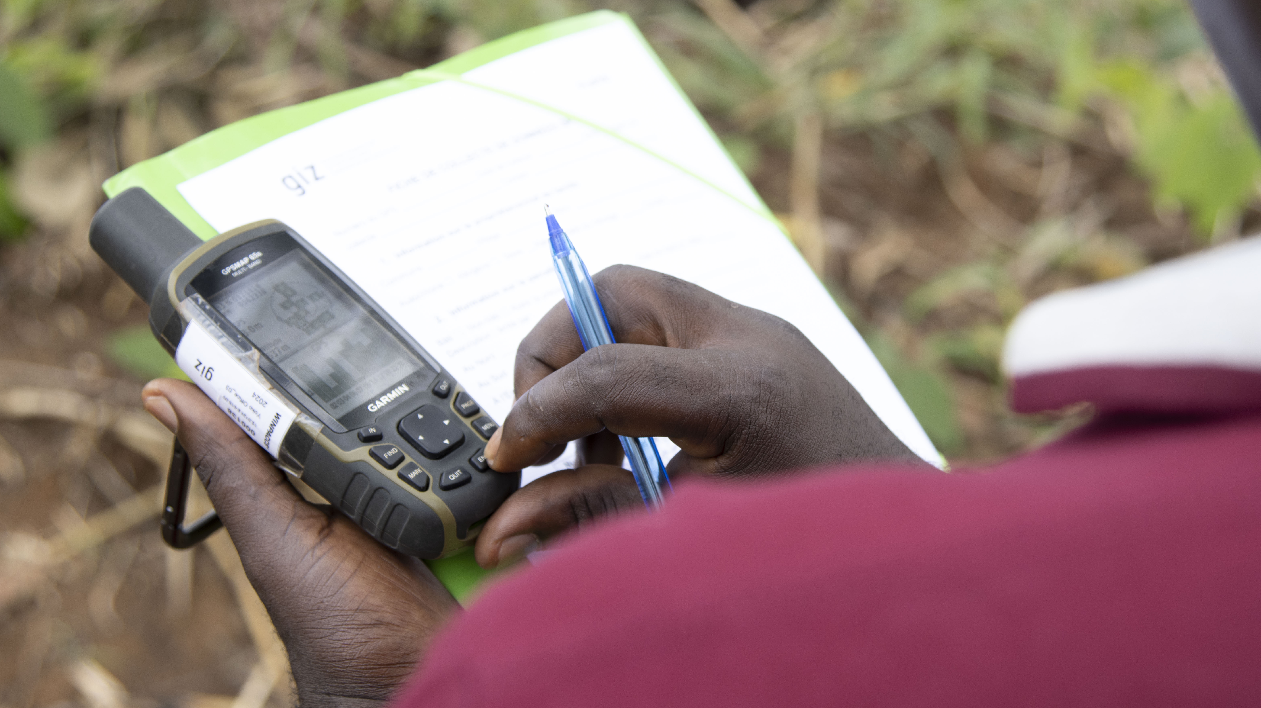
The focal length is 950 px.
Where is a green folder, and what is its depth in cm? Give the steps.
Position in the image: (723, 200)
Endpoints: (117, 174), (931, 446)
Apparent size = √((931 − 117)² + (446 − 174)²) = 858 px
Physical size ≈ 31.9 cm
Depth = focal length × physical size / apparent size = 950 × 31.9 / 858 = 35.3 cm
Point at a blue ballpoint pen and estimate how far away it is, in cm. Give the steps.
Position in the image: (594, 338)
Endpoints: (544, 207), (660, 505)
Apparent size = √((660 − 544)² + (505 − 207)²) = 320 px
Physical size ≈ 9.5 cm
Depth = focal length × physical size / apparent size = 950 × 9.5 / 320 = 28.2 cm
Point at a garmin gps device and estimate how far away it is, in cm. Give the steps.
Position in the image: (309, 378)
Endpoints: (105, 203), (479, 525)
Apparent size = √((479 − 105)² + (525 − 203)²) = 494 px
Physical size ≈ 15.5 cm
Depth = focal length × physical size / apparent size = 950 × 15.5 / 494 = 29.8 cm
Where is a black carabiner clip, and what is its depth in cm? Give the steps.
Position in the image: (180, 505)
Endpoints: (175, 438), (189, 547)
Apparent size = √((189 − 175)² + (547 − 438)²) = 110 px
Physical size ≈ 3.8 cm
Depth = focal length × physical size / apparent size = 950 × 3.8 / 110 = 32.8 cm
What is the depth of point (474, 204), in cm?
34.9
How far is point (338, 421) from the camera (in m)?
0.290
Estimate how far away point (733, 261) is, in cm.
35.7
